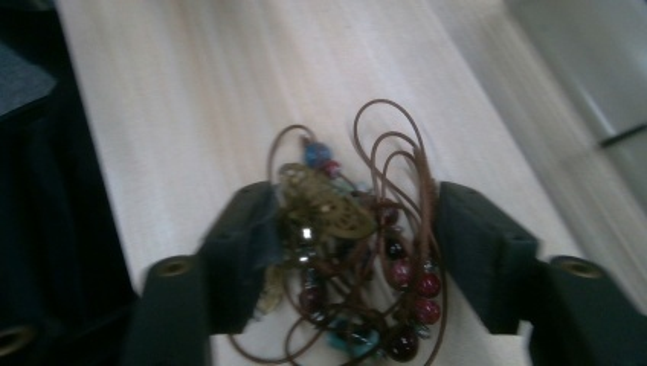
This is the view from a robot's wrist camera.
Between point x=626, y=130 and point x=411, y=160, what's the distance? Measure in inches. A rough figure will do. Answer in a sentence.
The Euclidean distance from point x=626, y=130 to point x=411, y=160 measures 3 inches.
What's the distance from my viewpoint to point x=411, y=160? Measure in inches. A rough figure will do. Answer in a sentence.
Looking through the camera, point x=411, y=160 is about 5 inches away.
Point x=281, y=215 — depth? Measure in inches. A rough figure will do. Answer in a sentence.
The distance between the camera and point x=281, y=215 comes out to 4 inches.
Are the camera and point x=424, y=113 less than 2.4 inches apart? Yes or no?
no
